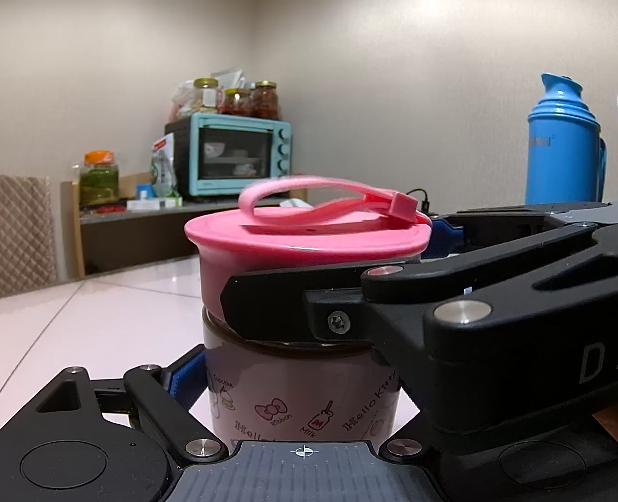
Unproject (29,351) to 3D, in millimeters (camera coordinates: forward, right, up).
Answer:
(238, -271, -94)

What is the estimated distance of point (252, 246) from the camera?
0.09 m

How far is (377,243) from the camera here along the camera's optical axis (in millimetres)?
96

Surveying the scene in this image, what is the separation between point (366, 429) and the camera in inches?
4.20

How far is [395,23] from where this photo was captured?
37.40 inches

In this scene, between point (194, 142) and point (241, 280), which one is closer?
point (241, 280)

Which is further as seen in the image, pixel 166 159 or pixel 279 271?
pixel 166 159

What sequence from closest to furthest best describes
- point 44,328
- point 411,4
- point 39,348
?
point 39,348 → point 44,328 → point 411,4

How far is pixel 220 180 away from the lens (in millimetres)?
1155

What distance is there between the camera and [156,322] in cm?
34.0

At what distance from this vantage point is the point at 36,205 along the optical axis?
2.639ft

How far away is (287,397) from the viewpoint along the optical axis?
9.7cm

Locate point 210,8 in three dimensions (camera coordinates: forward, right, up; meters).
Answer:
(1.200, -0.433, 1.092)

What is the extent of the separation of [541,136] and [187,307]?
51.8cm

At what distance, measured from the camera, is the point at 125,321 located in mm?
333

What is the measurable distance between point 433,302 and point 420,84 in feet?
3.55

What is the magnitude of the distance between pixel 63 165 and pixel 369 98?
1.08 m

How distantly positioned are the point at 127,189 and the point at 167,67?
52.1cm

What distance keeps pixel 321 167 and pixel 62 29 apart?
1.15 metres

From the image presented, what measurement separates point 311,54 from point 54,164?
1.04m

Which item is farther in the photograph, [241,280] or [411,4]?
[411,4]

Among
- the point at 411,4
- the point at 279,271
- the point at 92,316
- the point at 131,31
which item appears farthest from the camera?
the point at 131,31

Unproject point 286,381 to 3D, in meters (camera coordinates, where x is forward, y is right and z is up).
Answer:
(0.096, -0.007, -0.039)
